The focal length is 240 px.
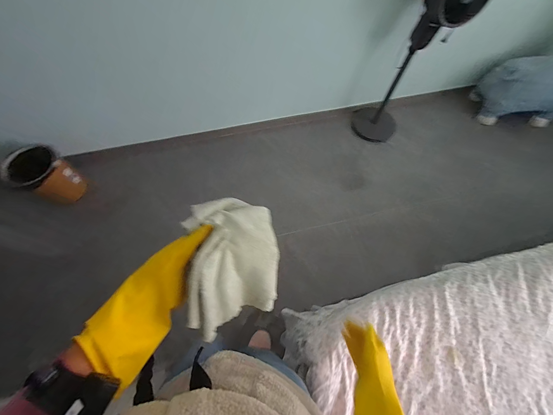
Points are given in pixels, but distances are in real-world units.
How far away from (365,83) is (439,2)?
47.7cm

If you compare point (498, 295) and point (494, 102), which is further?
point (494, 102)

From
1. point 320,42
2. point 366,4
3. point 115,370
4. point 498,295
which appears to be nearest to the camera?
point 115,370

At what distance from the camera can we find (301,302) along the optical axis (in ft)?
4.83

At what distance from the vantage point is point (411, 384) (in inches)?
24.85

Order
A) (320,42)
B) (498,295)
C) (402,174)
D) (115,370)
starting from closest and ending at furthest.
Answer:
(115,370)
(498,295)
(320,42)
(402,174)

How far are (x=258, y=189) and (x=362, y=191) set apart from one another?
693mm

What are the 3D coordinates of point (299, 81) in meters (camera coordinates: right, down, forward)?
(0.147, -0.789, 1.530)

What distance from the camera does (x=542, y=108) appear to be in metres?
1.61

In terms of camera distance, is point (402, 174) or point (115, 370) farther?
point (402, 174)

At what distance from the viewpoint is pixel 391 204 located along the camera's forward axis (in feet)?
5.09

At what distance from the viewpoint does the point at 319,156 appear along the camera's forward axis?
1.68 meters

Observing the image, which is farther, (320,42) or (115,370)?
(320,42)

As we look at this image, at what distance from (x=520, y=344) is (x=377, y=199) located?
1021 mm

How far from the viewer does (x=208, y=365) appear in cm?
41.5

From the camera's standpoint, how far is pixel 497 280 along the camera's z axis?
2.564 feet

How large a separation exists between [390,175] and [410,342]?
115.9cm

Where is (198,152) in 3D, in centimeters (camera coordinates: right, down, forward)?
(-51.1, -36.0, 160.8)

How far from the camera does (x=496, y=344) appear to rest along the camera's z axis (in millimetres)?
675

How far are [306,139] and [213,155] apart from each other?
0.62 metres

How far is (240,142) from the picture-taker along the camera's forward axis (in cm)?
160.4

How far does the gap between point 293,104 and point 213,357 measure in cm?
152.4

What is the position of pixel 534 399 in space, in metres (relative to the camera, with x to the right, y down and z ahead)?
(0.672, 0.500, 0.637)
